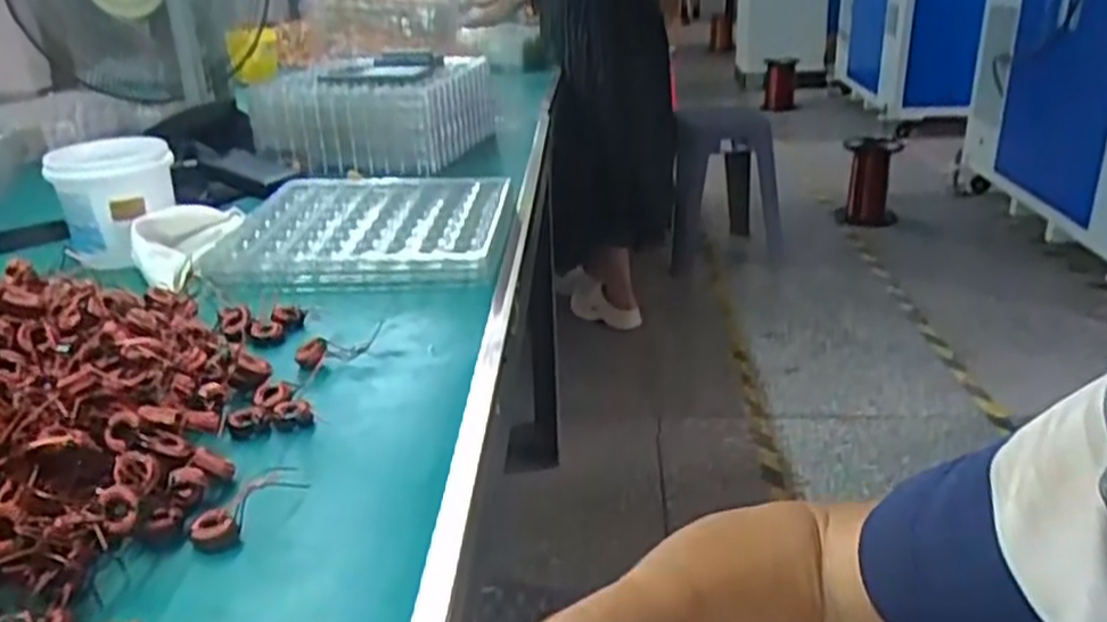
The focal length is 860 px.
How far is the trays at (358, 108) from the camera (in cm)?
124.6
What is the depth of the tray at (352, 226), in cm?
94.3
